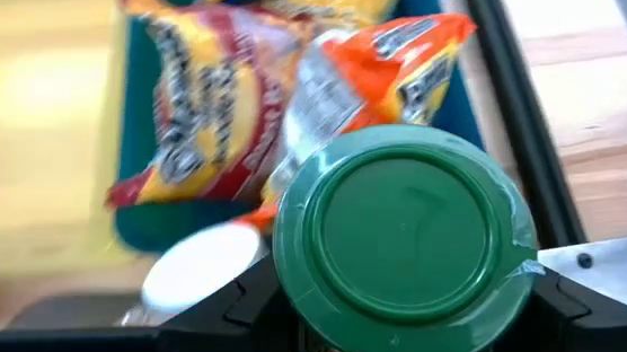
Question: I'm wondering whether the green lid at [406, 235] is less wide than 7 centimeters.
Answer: Yes.

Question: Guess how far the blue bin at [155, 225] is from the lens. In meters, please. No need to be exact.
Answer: 0.18

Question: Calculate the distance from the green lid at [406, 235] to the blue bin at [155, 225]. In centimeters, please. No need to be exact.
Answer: 16

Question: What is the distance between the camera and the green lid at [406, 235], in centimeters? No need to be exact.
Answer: 6

